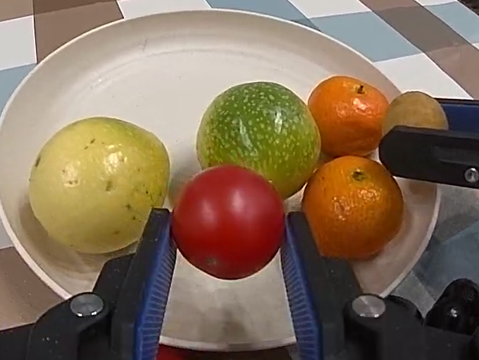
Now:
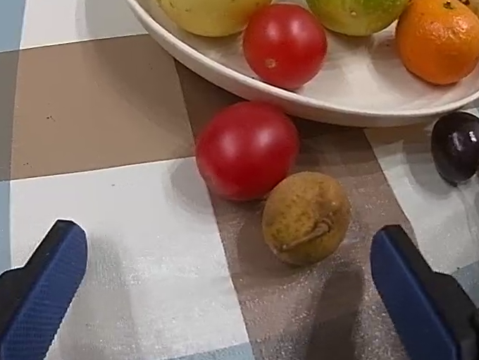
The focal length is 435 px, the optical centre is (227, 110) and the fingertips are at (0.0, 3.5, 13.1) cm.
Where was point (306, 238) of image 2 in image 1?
out of view
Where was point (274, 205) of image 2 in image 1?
out of view
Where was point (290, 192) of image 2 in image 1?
out of view
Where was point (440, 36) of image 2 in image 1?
[349, 213]
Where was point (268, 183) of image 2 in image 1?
out of view
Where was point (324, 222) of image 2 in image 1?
out of view
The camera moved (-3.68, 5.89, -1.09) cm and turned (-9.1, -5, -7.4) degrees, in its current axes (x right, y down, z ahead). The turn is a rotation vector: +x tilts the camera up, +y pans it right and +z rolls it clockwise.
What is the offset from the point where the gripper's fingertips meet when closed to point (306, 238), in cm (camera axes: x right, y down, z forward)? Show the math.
Same point in image 1: out of view, so can't triangulate
Estimated depth ~ 12.7 cm
Right of the camera ~ 2.4 cm
Down from the camera ~ 3.9 cm
Offset = (right, down, depth) - fingertips = (2.4, 3.9, 12.7) - (0.0, 3.5, 13.1) = (2.4, 0.4, -0.4) cm
Would the fingertips close on that exact spot? maybe
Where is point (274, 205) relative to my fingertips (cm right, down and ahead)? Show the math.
Same point in image 1: out of view, so can't triangulate
Estimated depth ~ 13.9 cm
Right of the camera = (x - centre x) * depth / focal length = (274 - 227) * 13.9 / 435 = 1.5 cm
Down from the camera = (y - centre y) * depth / focal length = (205 - 110) * 13.9 / 435 = 3.0 cm
Offset = (right, down, depth) - fingertips = (1.5, 3.0, 13.9) - (0.0, 3.5, 13.1) = (1.5, -0.5, 0.8) cm
Would the fingertips close on that exact spot? maybe
